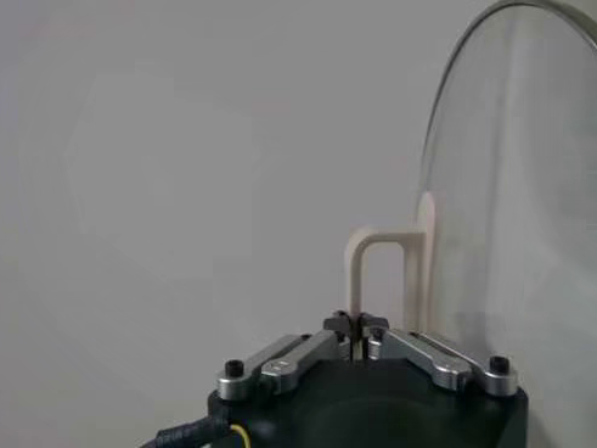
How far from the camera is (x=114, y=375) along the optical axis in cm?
63.4

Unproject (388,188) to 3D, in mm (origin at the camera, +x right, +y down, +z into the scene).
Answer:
(125, -49, 547)

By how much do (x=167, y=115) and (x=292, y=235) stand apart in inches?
9.19

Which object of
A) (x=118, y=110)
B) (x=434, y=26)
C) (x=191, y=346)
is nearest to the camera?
(x=434, y=26)

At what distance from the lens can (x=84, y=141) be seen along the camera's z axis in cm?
57.1

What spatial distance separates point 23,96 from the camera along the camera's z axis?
1.864ft

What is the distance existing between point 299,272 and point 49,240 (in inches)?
14.37

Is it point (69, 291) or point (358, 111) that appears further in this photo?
point (69, 291)

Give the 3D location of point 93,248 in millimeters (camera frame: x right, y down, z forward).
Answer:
(-295, 36, 600)

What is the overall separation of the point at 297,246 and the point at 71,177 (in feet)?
1.08

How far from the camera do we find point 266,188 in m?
0.56

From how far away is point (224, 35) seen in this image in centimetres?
53.0

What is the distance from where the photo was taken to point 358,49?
520 millimetres

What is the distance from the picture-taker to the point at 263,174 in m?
0.56

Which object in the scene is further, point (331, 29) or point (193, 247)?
point (193, 247)

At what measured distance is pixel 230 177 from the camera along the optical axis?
56.6 centimetres

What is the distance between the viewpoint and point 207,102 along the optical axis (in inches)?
21.53

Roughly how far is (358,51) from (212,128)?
218 millimetres

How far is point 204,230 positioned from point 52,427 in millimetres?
402

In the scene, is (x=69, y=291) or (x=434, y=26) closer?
(x=434, y=26)

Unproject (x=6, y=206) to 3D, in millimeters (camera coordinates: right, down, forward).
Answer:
(-414, -25, 601)

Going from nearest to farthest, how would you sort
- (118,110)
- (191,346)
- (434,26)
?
(434,26) < (118,110) < (191,346)

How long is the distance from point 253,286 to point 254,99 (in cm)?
26.1
